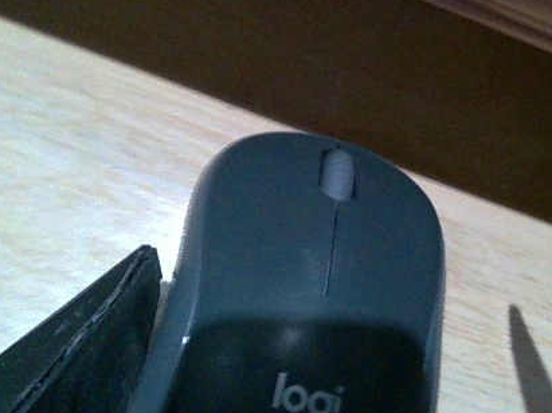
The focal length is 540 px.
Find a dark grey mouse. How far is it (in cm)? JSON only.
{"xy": [294, 350], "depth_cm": 8.6}
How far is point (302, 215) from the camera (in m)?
0.102
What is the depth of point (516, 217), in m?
0.158
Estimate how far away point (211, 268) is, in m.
0.093
